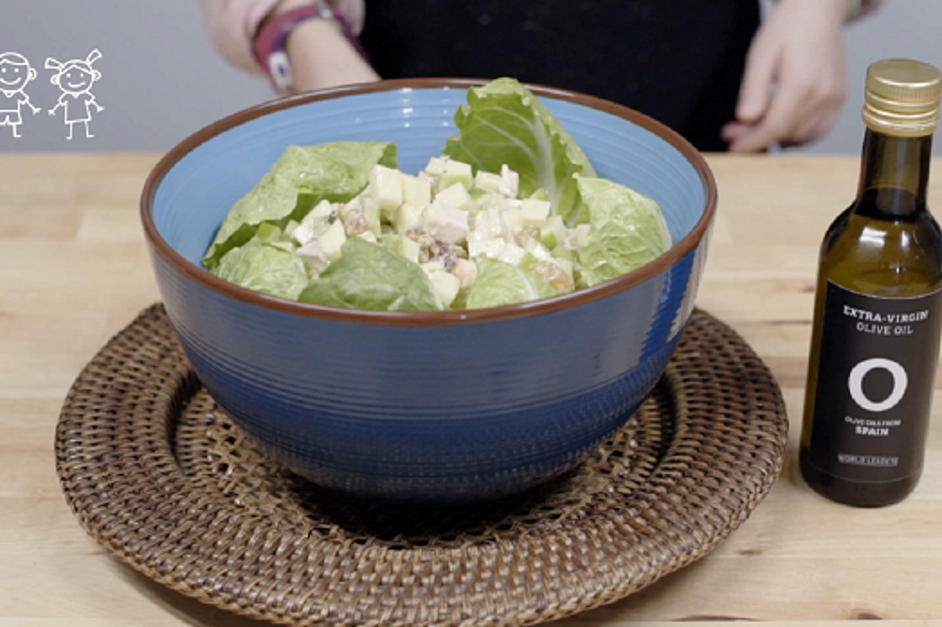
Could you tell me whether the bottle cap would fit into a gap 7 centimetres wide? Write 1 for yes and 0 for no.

1

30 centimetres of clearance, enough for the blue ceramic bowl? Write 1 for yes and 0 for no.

1

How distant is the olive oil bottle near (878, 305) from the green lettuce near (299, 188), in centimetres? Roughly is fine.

Best guess: 27 centimetres.

